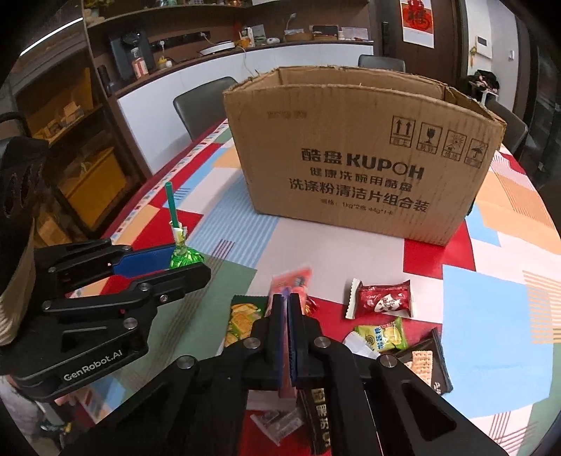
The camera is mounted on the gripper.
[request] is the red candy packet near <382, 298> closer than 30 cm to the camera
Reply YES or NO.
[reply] YES.
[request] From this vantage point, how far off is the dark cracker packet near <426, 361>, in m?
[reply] 0.117 m.
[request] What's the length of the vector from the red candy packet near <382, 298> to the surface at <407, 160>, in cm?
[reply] 11.2 cm.
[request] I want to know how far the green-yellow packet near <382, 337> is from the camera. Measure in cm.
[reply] 14.3 cm.
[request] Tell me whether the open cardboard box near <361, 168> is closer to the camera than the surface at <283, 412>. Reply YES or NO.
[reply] NO.
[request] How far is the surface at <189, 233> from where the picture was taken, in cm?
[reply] 26.4 cm.
